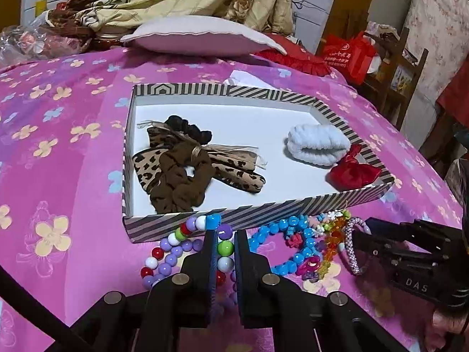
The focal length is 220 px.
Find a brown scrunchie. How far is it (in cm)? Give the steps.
Pixel: (178, 192)
Edge pixels: (161, 174), (207, 186)
Apparent span = sqrt((207 - 161)^2 + (186 - 174)^2) = 48 px
Real span: about 4.2 cm
Distance from the camera = focal length * real span / apparent span = 220 * 4.2 / 48 = 19.2 cm
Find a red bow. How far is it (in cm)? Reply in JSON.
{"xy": [348, 174], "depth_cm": 25.3}
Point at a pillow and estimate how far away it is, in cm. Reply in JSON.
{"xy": [195, 35], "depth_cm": 41.9}
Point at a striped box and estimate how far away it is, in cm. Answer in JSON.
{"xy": [150, 228], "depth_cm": 14.7}
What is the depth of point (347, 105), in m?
0.554
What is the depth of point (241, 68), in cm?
50.8
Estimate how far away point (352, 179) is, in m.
0.249
